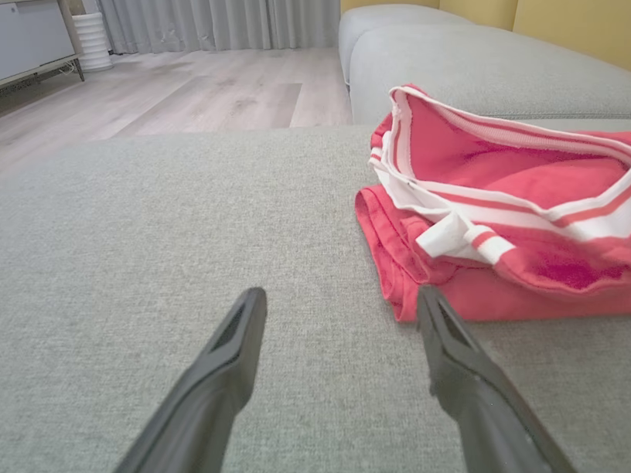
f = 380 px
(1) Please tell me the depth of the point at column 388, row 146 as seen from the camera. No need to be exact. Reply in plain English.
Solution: The point at column 388, row 146 is at a depth of 23 cm.
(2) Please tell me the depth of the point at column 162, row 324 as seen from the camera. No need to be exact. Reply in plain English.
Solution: The point at column 162, row 324 is at a depth of 18 cm.
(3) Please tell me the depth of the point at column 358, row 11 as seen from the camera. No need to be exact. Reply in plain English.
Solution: The point at column 358, row 11 is at a depth of 217 cm.
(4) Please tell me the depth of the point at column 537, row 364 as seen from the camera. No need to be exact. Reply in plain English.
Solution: The point at column 537, row 364 is at a depth of 15 cm.
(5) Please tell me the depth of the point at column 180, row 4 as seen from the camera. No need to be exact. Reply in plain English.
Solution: The point at column 180, row 4 is at a depth of 333 cm.
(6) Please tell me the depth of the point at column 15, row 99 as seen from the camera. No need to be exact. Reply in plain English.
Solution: The point at column 15, row 99 is at a depth of 227 cm.
